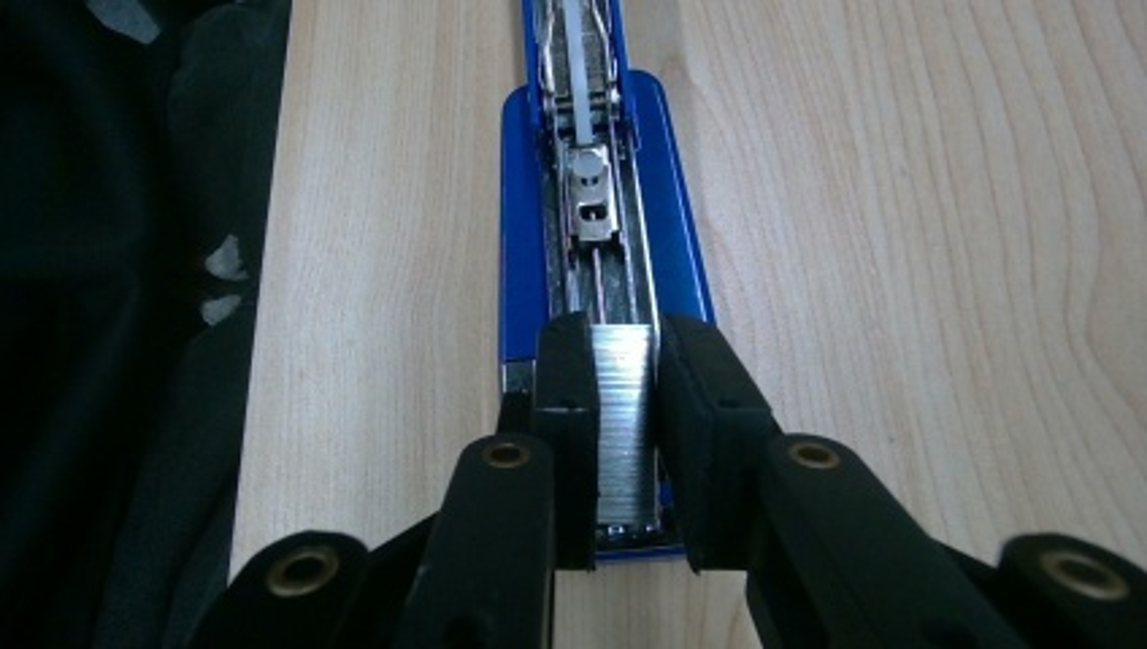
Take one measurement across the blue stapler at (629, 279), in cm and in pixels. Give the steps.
Physical size ≈ 5.3 cm
Opposite edges: (501, 279), (704, 279)
Apparent size = 704 − 501 = 203 px
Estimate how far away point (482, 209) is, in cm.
17.6
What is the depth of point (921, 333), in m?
0.152
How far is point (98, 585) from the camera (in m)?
0.218
